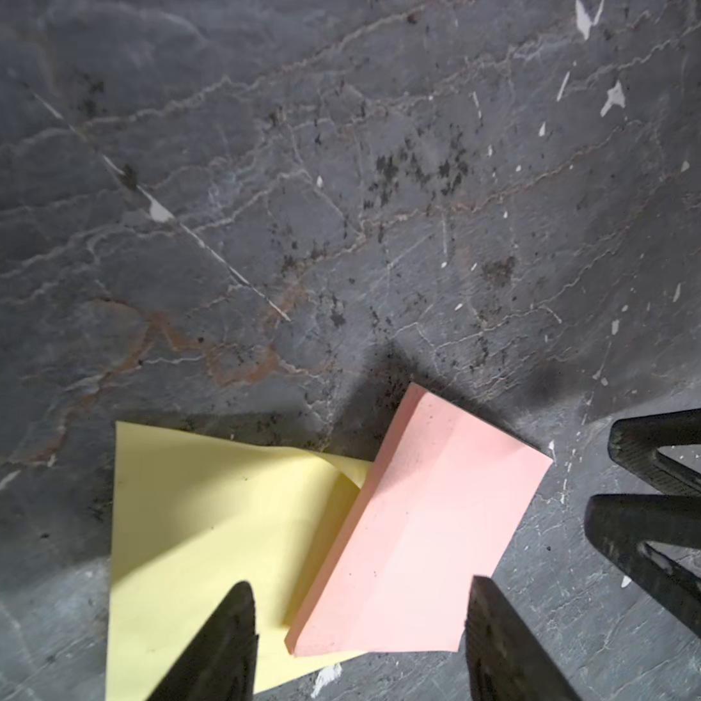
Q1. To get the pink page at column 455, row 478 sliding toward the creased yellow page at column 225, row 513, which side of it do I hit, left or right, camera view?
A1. right

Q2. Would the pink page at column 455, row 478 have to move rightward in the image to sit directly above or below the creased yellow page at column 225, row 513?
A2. no

